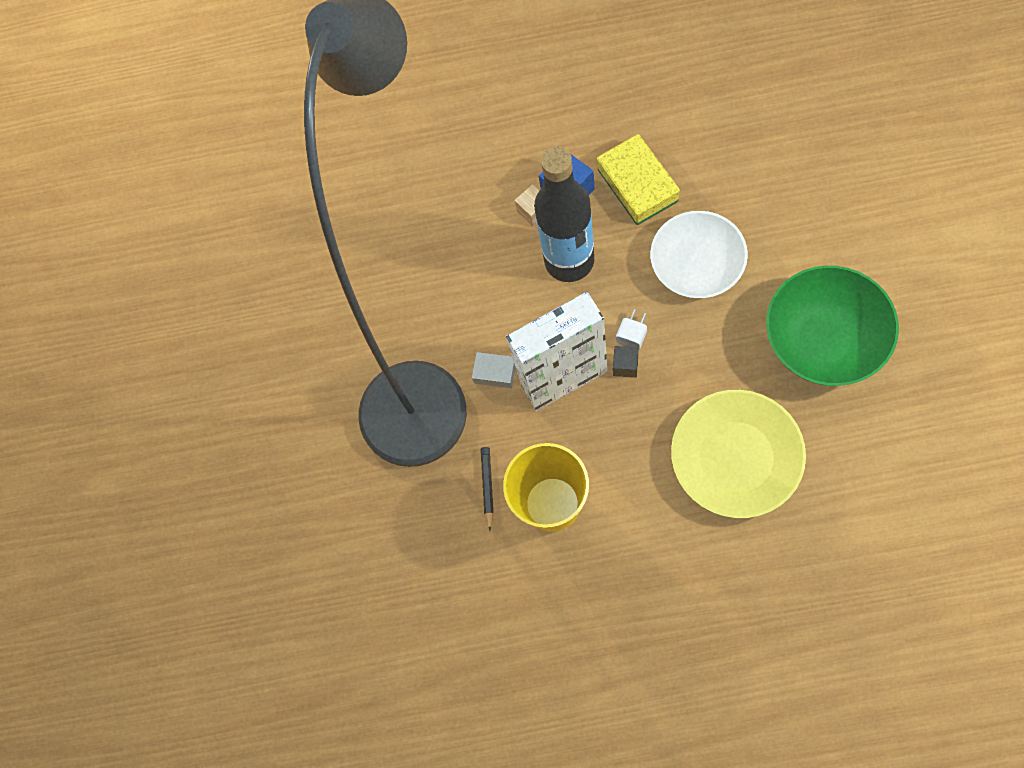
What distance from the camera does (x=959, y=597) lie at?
109.2cm

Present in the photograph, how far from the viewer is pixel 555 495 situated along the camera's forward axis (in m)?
1.167

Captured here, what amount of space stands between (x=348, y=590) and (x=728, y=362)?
495 millimetres

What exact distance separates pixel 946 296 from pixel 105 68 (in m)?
1.108

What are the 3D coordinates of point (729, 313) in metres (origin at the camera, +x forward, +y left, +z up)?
(1.216, -0.250, 0.081)

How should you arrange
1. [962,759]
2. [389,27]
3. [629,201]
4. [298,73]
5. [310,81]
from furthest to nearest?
[298,73]
[629,201]
[962,759]
[389,27]
[310,81]

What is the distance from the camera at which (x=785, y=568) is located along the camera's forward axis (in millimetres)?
1120

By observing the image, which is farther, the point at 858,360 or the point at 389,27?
the point at 858,360

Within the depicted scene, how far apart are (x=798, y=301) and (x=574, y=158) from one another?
1.012ft

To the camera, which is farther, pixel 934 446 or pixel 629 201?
pixel 629 201

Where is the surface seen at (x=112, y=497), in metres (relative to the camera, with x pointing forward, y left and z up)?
(1.226, 0.463, -0.132)

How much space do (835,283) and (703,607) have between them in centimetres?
39.0

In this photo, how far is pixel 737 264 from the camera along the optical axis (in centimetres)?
121.7

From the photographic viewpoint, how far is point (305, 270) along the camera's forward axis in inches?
50.83

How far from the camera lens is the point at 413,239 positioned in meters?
1.289

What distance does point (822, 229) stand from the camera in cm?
123.6

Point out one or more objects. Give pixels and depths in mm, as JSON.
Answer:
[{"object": "block", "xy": [625, 361], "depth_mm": 1182}, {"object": "bowl", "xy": [832, 325], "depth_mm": 1194}]

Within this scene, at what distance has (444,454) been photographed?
46.92 inches
